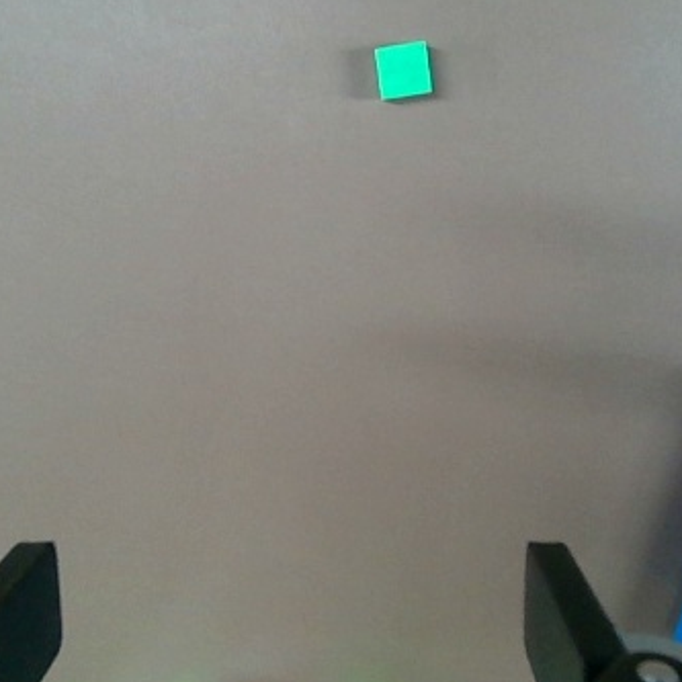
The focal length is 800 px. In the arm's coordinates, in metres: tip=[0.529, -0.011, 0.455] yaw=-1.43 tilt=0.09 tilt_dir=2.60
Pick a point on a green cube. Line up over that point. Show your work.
Green cube: pixel (404, 72)
Going straight down, the gripper lands at: (366, 280)
Gap right in the image ≈ 0.031 m
Gap up in the image ≈ 0.151 m
Image right, in the arm's axes = (cos(yaw), sin(yaw)) = (cos(-1.43), sin(-1.43)) = (0.140, -0.990)
Image up, in the arm's axes = (-sin(yaw), cos(yaw)) = (0.990, 0.140)
Move = gap right × image right + gap up × image up = 0.031 × (0.140, -0.990) + 0.151 × (0.990, 0.140) = (0.154, -0.010) m
Goal = tip + move = (0.529, -0.011) + (0.154, -0.010) = (0.683, -0.021) m
Distance to move = √(0.154² + (-0.010)²) = 0.154 m
Lined up to begin with (within 0.02 m)? 0.154 ≥ 0.02, so no
